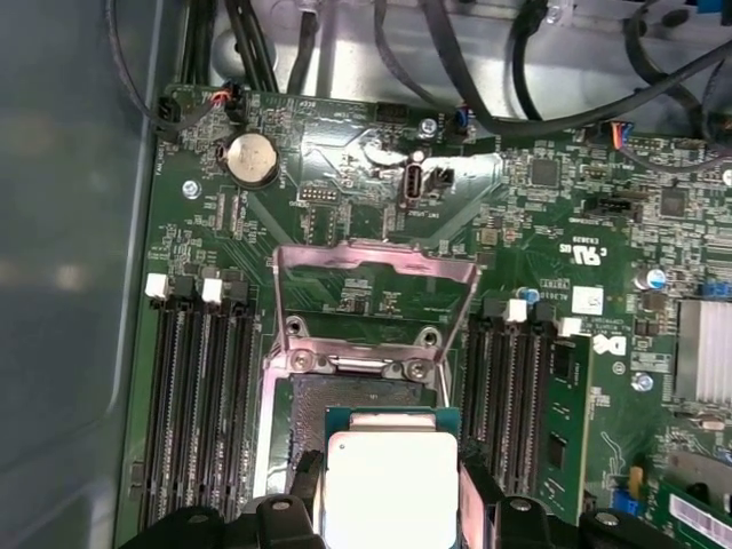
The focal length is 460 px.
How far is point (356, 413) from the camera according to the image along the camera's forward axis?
15.1cm

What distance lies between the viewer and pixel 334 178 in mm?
189

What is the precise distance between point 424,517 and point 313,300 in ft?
0.293

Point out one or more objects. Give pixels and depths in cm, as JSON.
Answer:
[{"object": "load plate", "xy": [378, 269], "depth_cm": 18.8}]

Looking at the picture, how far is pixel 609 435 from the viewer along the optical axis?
191 millimetres

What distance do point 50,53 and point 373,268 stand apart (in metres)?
0.124

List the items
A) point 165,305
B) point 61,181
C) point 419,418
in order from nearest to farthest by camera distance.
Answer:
point 61,181 → point 419,418 → point 165,305

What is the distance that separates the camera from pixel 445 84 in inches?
8.09

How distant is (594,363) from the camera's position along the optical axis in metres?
0.192

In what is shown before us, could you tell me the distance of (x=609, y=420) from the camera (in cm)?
19.1

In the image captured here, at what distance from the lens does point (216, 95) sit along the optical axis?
6.54 inches

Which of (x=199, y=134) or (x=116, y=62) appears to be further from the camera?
(x=199, y=134)

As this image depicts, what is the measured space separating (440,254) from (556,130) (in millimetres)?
70

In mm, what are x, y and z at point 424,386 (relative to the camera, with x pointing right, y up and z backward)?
(25, -43, -186)

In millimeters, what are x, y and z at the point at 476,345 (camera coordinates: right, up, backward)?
(46, -27, -186)

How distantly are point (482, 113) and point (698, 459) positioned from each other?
0.474ft

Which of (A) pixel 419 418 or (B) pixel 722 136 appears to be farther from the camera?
(B) pixel 722 136

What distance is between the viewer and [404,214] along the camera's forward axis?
0.190 m
